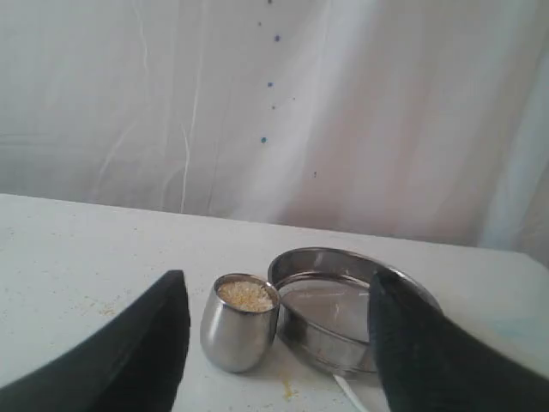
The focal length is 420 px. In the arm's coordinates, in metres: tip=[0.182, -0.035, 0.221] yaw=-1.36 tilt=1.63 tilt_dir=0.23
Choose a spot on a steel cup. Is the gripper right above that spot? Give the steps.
Steel cup: at (238, 336)
Going straight down, the gripper lands: below the image
Offset right in the image ≈ 0.015 m
Offset up in the image ≈ 0.220 m
Image right, in the arm's axes = (cos(yaw), sin(yaw)) = (cos(-1.36), sin(-1.36)) = (0.209, -0.978)
Image up, in the arm's axes = (-sin(yaw), cos(yaw)) = (0.978, 0.209)
Move = offset right × image right + offset up × image up = 0.015 × (0.209, -0.978) + 0.220 × (0.978, 0.209) = (0.218, 0.031) m
New position = tip + move = (0.182, -0.035) + (0.218, 0.031) = (0.400, -0.004) m
Distance to move = √(0.218² + 0.031²) = 0.220 m
Lined up (within 0.02 m)? 0.220 ≥ 0.02, so no
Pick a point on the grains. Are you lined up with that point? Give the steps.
Grains: at (246, 296)
Going straight down, the gripper lands: below the image
Offset right in the image ≈ 0.016 m
Offset up in the image ≈ 0.259 m
Image right, in the arm's axes = (cos(yaw), sin(yaw)) = (cos(-1.36), sin(-1.36)) = (0.209, -0.978)
Image up, in the arm's axes = (-sin(yaw), cos(yaw)) = (0.978, 0.209)
Move = offset right × image right + offset up × image up = 0.016 × (0.209, -0.978) + 0.259 × (0.978, 0.209) = (0.257, 0.038) m
New position = tip + move = (0.182, -0.035) + (0.257, 0.038) = (0.439, 0.003) m
Distance to move = √(0.257² + 0.038²) = 0.260 m
Lined up (within 0.02 m)? 0.260 ≥ 0.02, so no
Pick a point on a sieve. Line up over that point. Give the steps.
Sieve: at (334, 318)
Going straight down, the gripper lands: below the image
Offset right in the image ≈ 0.139 m
Offset up in the image ≈ 0.352 m
Image right, in the arm's axes = (cos(yaw), sin(yaw)) = (cos(-1.36), sin(-1.36)) = (0.209, -0.978)
Image up, in the arm's axes = (-sin(yaw), cos(yaw)) = (0.978, 0.209)
Move = offset right × image right + offset up × image up = 0.139 × (0.209, -0.978) + 0.352 × (0.978, 0.209) = (0.373, -0.062) m
New position = tip + move = (0.182, -0.035) + (0.373, -0.062) = (0.555, -0.097) m
Distance to move = √(0.373² + (-0.062)²) = 0.378 m
Already lined up (within 0.02 m)? 0.378 ≥ 0.02, so no
